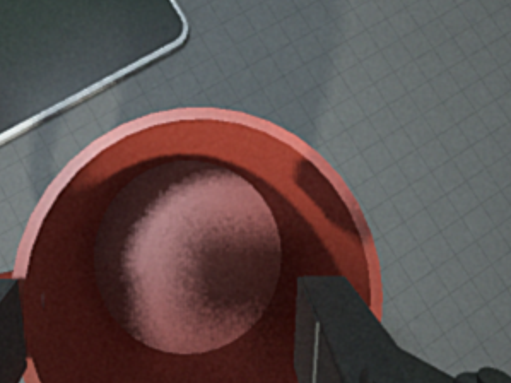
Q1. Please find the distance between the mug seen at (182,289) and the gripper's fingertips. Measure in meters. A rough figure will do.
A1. The gap from the gripper tips to the mug seen at (182,289) is around 0.10 m.

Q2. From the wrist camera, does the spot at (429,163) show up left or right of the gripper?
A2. The spot at (429,163) lies to the gripper's right.

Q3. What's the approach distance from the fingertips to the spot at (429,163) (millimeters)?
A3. Only counting the approach direction, the spot at (429,163) is forward of the fingertip plane by 121 mm.

